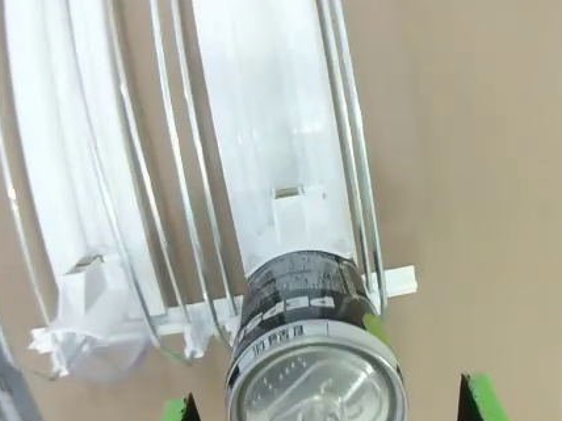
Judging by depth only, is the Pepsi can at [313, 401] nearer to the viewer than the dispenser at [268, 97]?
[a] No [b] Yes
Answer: b
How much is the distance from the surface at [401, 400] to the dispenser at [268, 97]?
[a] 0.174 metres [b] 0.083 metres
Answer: a
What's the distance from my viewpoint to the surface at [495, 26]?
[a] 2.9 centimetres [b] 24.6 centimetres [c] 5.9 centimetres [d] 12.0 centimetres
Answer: b
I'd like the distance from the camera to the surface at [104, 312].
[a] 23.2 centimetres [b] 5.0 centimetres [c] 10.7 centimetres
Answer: a
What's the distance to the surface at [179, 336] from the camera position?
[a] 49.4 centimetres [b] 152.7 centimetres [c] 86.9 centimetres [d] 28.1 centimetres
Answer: d
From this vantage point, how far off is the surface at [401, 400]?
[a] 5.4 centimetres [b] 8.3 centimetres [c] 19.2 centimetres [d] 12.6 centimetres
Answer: d
